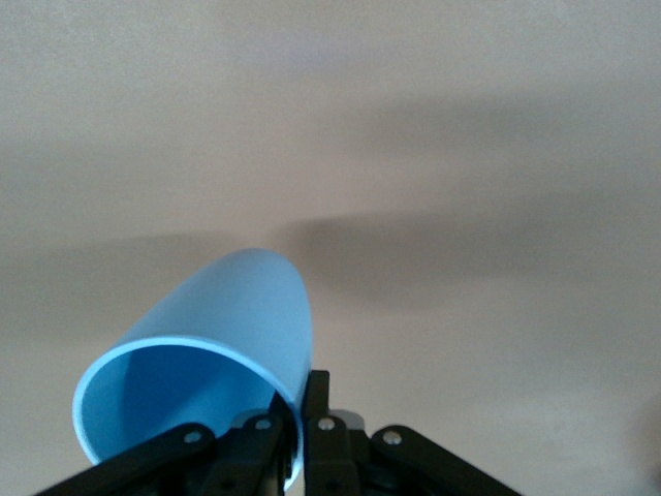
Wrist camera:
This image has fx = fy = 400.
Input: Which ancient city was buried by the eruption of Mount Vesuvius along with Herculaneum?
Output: Pompeii
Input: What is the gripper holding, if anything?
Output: The gripper is holding a light-blue cup by its rim.
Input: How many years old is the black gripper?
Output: Can't tell from the photo
Input: Guess how far pixel [55, 22] is from the lens. Measure in mm. Roughly is fine. Leave out the unit.
Output: 226
Input: Could you check which is nearer to the camera, the spot located at [232, 207] or pixel [433, 442]?
Output: pixel [433, 442]
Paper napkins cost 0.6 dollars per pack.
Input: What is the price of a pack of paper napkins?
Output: 0.6 dollars
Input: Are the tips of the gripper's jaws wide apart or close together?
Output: Close together
Input: Give me the direct distance from pixel [342, 425] to the spot located at [232, 207]. Measure in mm. Roughly is fine. Leave out the unit.
Output: 194
Input: how far away is pixel [252, 336] from the camera in this shot
Measure in mm. Roughly is fine. Leave out the unit.
Output: 125
